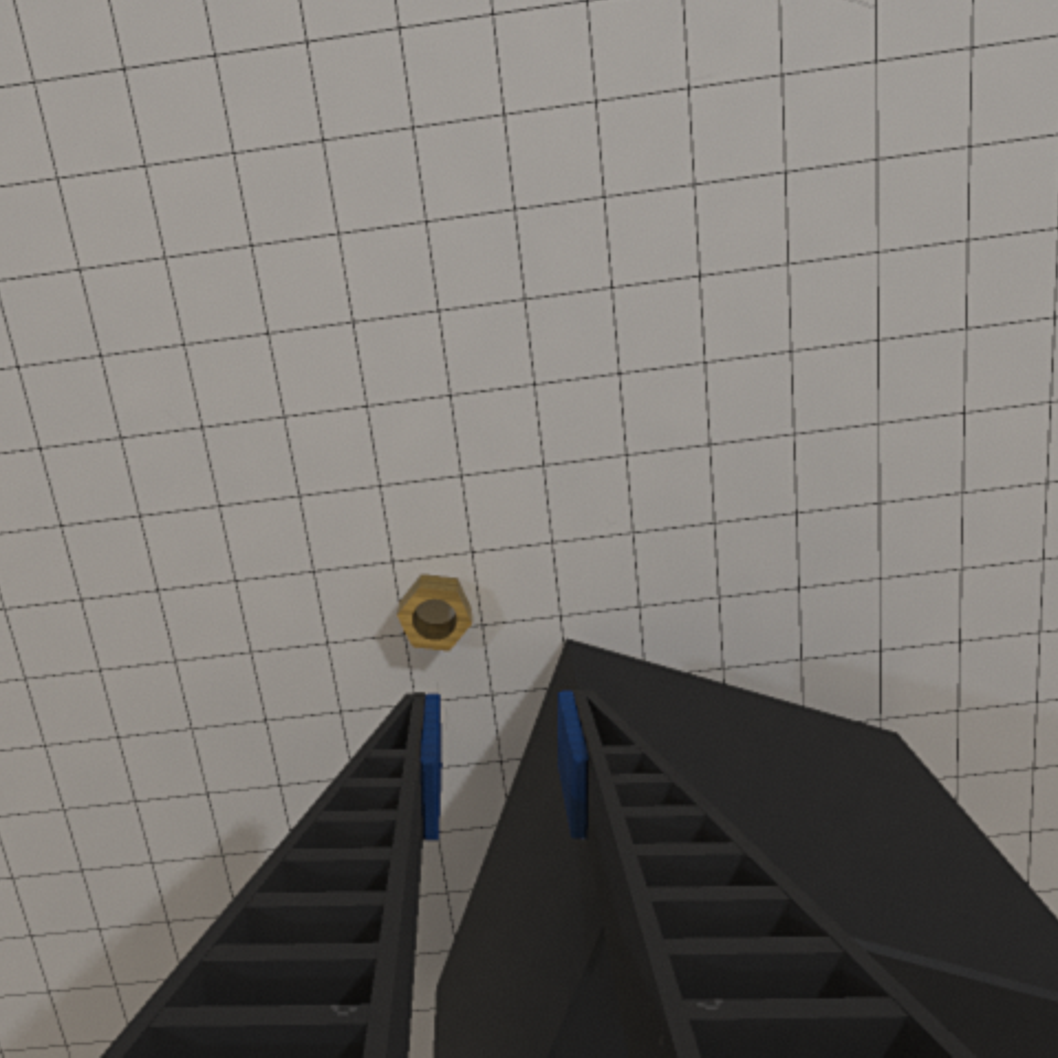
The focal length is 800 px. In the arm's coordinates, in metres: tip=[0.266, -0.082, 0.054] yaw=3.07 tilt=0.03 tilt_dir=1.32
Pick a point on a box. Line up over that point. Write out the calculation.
Box: pixel (810, 821)
Where the gripper would land: (490, 583)
Gap right in the image ≈ 0.050 m
Gap up in the image ≈ -0.022 m
Image right, in the arm's axes = (cos(yaw), sin(yaw)) = (cos(3.07), sin(3.07)) = (-0.997, 0.072)
Image up, in the arm's axes = (-sin(yaw), cos(yaw)) = (-0.072, -0.997)
Move = gap right * image right + gap up * image up = 0.050 * (-0.997, 0.072) + (-0.022) * (-0.072, -0.997) = (-0.048, 0.026) m
New position = tip + move = (0.266, -0.082) + (-0.048, 0.026) = (0.218, -0.056) m
Length of the move = sqrt((-0.048)^2 + 0.026^2) = 0.055 m
Lined up to begin with (within 0.02 m)? 0.055 >= 0.02, so no
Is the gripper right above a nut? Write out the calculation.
Nut: pixel (435, 631)
Where the gripper would land: (490, 583)
Gap right in the image ≈ -0.011 m
Gap up in the image ≈ -0.009 m
Image right, in the arm's axes = (cos(yaw), sin(yaw)) = (cos(3.07), sin(3.07)) = (-0.997, 0.072)
Image up, in the arm's axes = (-sin(yaw), cos(yaw)) = (-0.072, -0.997)
Move = gap right * image right + gap up * image up = -0.011 * (-0.997, 0.072) + (-0.009) * (-0.072, -0.997) = (0.012, 0.008) m
New position = tip + move = (0.266, -0.082) + (0.012, 0.008) = (0.278, -0.074) m
Length of the move = sqrt(0.012^2 + 0.008^2) = 0.014 m
Lined up (within 0.02 m)? 0.014 < 0.02, so yes
